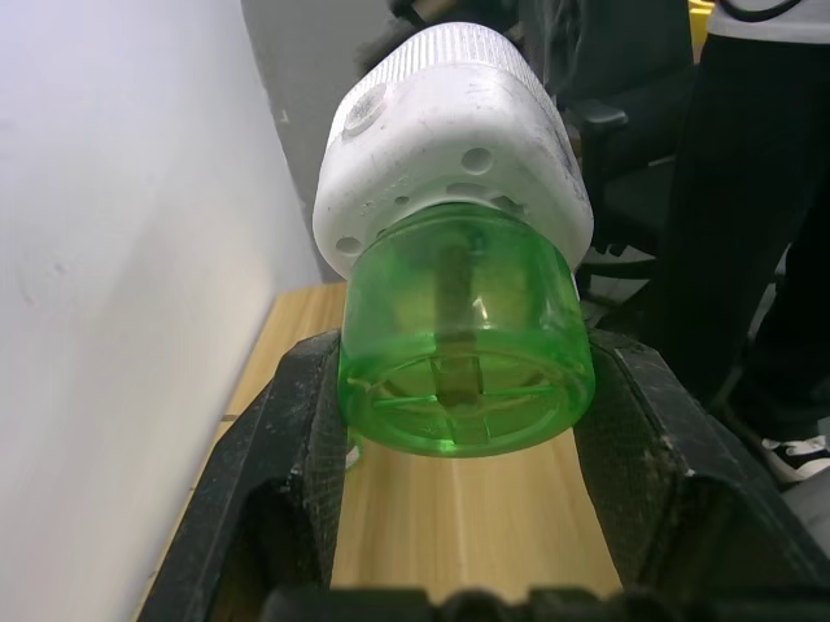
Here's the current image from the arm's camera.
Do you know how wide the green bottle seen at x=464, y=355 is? 3.7cm
